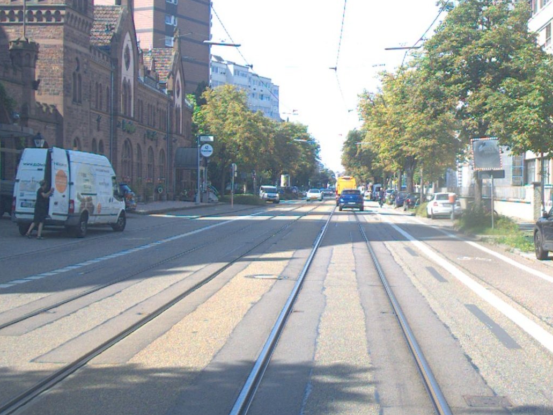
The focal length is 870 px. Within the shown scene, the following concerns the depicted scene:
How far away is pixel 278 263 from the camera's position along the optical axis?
722 inches

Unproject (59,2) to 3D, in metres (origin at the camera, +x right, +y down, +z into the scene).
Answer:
(-11.00, -9.99, 45.42)

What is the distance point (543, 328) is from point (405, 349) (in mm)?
2313

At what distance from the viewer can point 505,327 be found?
9.81 metres

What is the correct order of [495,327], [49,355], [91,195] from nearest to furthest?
[49,355], [495,327], [91,195]

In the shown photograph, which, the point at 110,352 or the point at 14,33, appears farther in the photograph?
the point at 14,33

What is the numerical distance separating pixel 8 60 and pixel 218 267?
3229 cm

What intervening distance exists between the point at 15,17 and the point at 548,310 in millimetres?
39895

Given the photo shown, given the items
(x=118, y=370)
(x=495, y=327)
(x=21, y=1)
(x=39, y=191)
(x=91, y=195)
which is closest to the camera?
(x=118, y=370)

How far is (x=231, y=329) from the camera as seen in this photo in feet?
32.0

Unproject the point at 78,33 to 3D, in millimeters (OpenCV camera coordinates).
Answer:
(-10486, -8844, 47206)

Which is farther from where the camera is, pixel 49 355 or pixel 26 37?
pixel 26 37

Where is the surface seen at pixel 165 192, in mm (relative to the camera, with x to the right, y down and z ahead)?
(-8810, -1149, 70818)

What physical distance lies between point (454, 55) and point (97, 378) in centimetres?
3206

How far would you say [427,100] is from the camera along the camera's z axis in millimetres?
35373

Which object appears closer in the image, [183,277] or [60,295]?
[60,295]

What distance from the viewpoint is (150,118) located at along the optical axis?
65.8 metres

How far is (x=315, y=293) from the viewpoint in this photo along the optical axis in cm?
1320

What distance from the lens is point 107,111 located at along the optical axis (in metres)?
54.0

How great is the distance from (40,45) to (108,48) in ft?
29.4

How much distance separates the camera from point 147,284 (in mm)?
14381

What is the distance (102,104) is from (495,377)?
47.5m

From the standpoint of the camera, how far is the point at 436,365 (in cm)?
779
